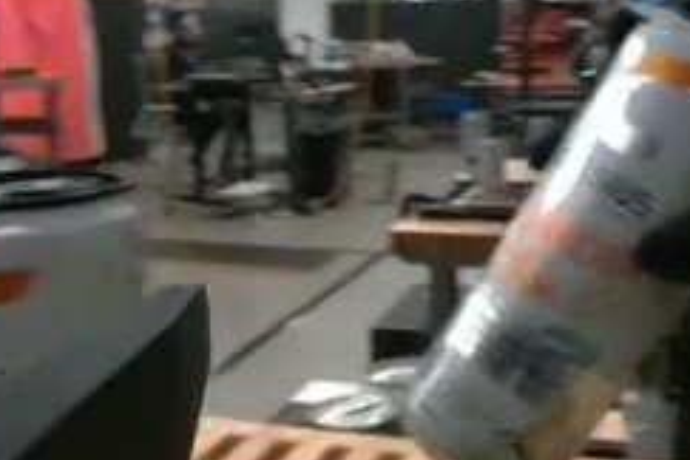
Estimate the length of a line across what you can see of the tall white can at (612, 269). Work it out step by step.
Real size ≈ 5.8 cm
Edges: (521, 212), (682, 313)
Size in pixels = √((682 - 521)² + (313 - 212)²) = 190 px
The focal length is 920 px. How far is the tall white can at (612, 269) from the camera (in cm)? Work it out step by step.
Distance from the camera = focal length · real size / size in pixels = 920 · 5.8 / 190 = 28.1 cm
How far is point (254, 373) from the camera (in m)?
3.229
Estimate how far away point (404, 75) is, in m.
5.776
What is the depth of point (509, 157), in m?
2.401
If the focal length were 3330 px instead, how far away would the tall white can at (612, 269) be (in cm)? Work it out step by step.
Distance from the camera = focal length · real size / size in pixels = 3330 · 5.8 / 190 = 101.7 cm
